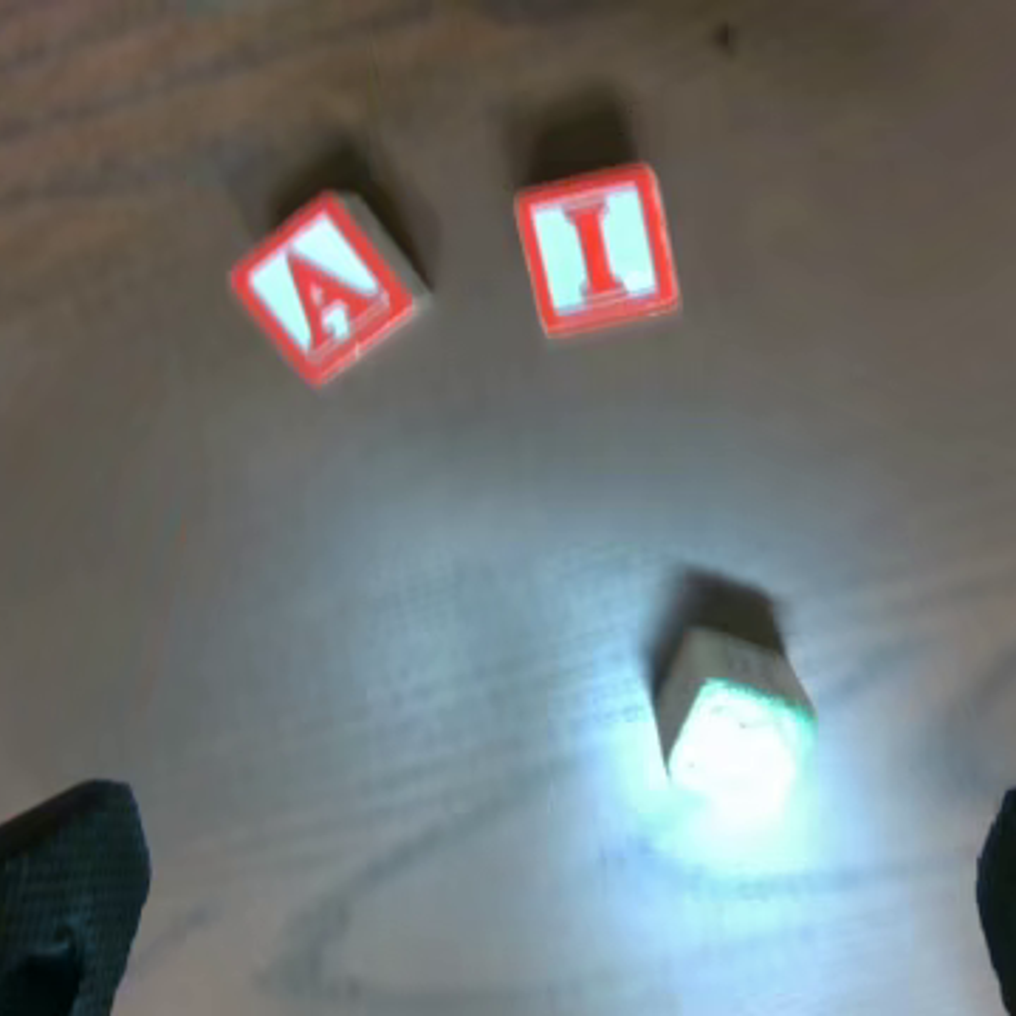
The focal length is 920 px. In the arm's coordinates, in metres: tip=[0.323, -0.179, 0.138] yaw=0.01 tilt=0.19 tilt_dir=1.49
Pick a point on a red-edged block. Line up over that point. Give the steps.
Red-edged block: pixel (588, 215)
Going straight down, the gripper lands at: (541, 489)
Error right in the image ≈ 0.009 m
Error up in the image ≈ 0.066 m
Image right, in the arm's axes = (cos(yaw), sin(yaw)) = (cos(0.01), sin(0.01)) = (1.000, 0.010)
Image up, in the arm's axes = (-sin(yaw), cos(yaw)) = (-0.010, 1.000)
Move = error right × image right + error up × image up = 0.009 × (1.000, 0.010) + 0.066 × (-0.010, 1.000) = (0.008, 0.066) m
Goal = tip + move = (0.323, -0.179) + (0.008, 0.066) = (0.331, -0.113) m
Length of the move = √(0.008² + 0.066²) = 0.066 m
Lined up already (within 0.02 m)? 0.066 ≥ 0.02, so no
